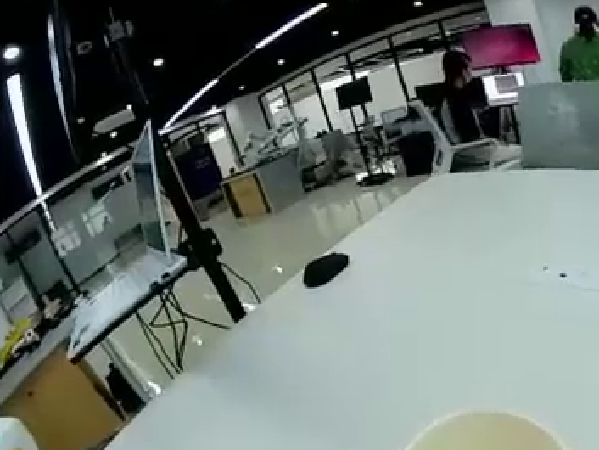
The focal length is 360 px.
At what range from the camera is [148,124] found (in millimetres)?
557

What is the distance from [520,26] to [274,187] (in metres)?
3.680

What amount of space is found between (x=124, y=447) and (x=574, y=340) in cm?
63.1

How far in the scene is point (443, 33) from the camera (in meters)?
4.001

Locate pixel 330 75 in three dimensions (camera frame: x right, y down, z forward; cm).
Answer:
(35.7, -237.1, 529.9)

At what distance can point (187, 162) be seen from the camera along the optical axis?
592.0 centimetres

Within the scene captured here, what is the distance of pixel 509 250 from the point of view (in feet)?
1.674

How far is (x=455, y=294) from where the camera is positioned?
1.499 feet

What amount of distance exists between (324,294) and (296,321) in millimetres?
78

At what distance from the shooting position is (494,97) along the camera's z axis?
7.607 ft

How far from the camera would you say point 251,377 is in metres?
0.467

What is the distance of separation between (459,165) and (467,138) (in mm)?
178

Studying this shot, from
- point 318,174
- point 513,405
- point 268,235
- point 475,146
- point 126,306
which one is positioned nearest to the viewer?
point 513,405

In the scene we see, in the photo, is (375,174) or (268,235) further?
(375,174)

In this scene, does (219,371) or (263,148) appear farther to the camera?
(263,148)

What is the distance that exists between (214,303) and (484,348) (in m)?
2.646

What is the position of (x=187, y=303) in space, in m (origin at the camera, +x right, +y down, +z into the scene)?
(-1.023, 0.644, 3.047)

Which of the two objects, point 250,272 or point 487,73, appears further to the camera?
point 250,272

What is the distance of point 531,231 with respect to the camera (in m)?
0.540

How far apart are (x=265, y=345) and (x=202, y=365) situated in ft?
0.404

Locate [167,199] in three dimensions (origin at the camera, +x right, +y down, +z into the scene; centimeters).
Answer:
(-28.4, -6.4, 72.9)

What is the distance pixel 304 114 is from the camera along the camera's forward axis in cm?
572.4

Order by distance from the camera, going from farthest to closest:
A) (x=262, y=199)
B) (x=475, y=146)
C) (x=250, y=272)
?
1. (x=262, y=199)
2. (x=250, y=272)
3. (x=475, y=146)
